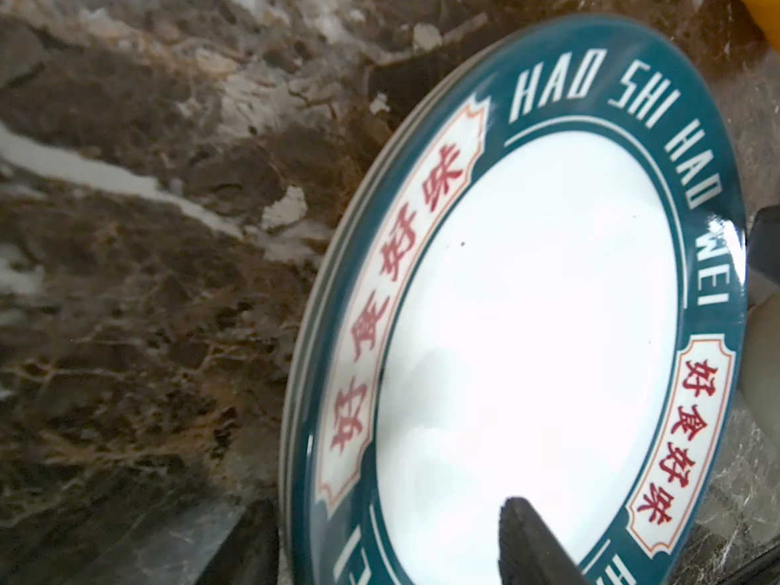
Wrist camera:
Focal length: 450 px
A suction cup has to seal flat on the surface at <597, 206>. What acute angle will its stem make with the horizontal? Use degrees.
82 deg

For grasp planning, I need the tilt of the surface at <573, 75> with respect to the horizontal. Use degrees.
33 deg

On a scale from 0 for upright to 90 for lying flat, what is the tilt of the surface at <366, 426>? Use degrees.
55 deg

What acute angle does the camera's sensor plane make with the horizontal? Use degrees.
35 deg

